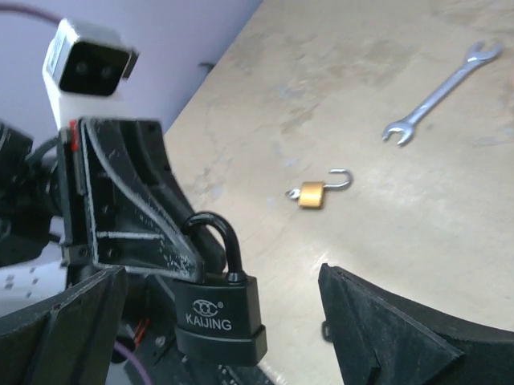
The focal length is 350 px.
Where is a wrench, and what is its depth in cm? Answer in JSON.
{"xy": [478, 58], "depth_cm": 43.3}
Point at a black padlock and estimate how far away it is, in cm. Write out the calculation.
Location: (220, 332)
Endpoints: (173, 292), (257, 287)
Size in the image = √((257 - 173)² + (292 - 287)²) = 84 px
Physical size ≈ 5.1 cm
Distance = focal length · physical size / size in the image = 350 · 5.1 / 84 = 21.2 cm
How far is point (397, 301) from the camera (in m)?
0.092
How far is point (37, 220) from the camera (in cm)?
31.2
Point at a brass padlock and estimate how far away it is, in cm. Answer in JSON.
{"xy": [307, 196], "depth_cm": 47.9}
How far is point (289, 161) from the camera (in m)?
0.538
